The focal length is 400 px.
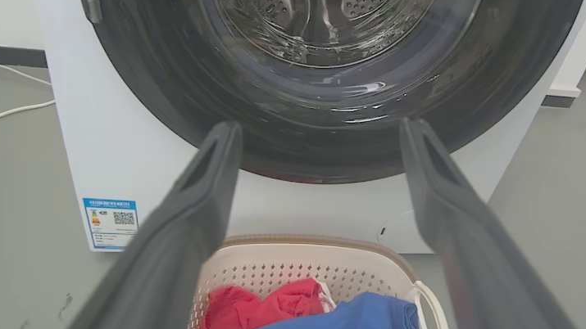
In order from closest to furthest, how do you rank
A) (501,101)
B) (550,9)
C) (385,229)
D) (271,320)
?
(550,9)
(501,101)
(271,320)
(385,229)

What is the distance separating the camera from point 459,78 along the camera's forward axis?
1.440ft

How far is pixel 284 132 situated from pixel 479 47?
24.5cm

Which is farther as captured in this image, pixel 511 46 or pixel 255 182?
pixel 255 182

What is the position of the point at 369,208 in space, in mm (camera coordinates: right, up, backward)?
(115, -66, -616)

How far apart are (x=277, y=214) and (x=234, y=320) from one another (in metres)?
0.147

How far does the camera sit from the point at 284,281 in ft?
1.955

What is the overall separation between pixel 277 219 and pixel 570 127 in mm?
1031

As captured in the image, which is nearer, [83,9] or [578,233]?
[83,9]

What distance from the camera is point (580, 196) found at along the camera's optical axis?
90.6cm

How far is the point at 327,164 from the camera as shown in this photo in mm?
498

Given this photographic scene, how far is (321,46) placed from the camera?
48.3 cm

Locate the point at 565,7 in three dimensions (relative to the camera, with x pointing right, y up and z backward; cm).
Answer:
(27.8, 15.8, -36.2)

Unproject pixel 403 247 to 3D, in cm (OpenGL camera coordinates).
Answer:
(18.9, -14.2, -70.0)

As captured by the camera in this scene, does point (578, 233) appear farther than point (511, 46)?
Yes

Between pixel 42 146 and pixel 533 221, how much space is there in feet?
3.379

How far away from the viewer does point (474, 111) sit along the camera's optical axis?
1.478 ft

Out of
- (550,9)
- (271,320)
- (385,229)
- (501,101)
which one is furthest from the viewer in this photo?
(385,229)

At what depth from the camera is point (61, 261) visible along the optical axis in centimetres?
67.7

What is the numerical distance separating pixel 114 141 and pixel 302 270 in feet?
0.981

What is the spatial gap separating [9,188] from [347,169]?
2.088 ft

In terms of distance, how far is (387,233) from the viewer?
2.167ft

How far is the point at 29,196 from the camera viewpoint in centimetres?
76.9
